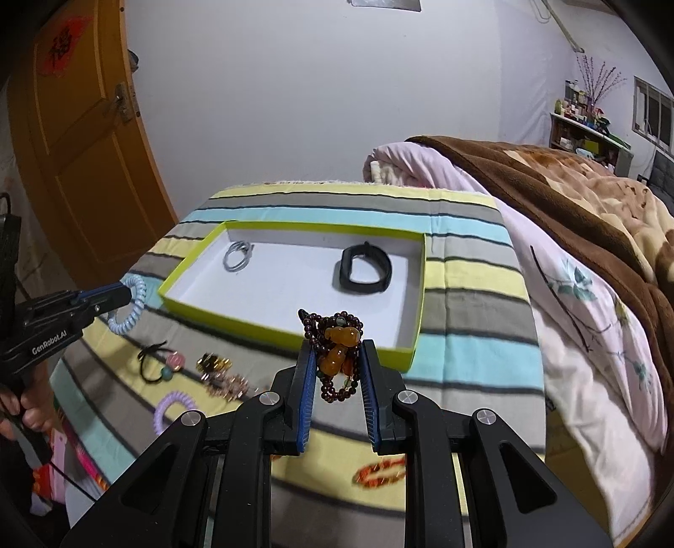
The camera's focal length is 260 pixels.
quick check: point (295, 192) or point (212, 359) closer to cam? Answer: Point (212, 359).
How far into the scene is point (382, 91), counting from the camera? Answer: About 107.3 cm.
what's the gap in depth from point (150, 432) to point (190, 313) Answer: About 8.0 cm.
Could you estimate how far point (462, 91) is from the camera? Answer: About 109.8 cm.
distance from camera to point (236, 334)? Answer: About 23.6 cm.
